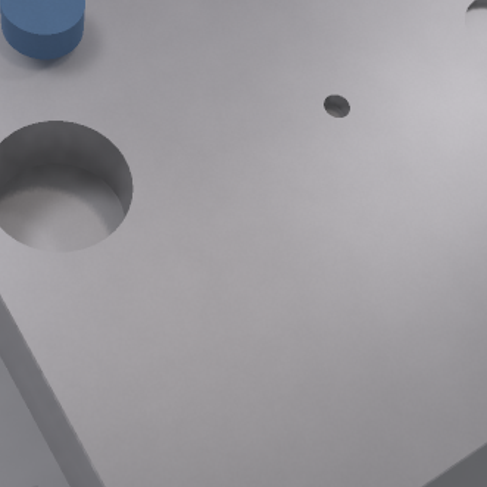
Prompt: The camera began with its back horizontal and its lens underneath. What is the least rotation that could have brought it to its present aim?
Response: 28°

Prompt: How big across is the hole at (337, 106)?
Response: 0.8cm

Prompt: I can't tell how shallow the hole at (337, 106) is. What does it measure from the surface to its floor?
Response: 0.5cm

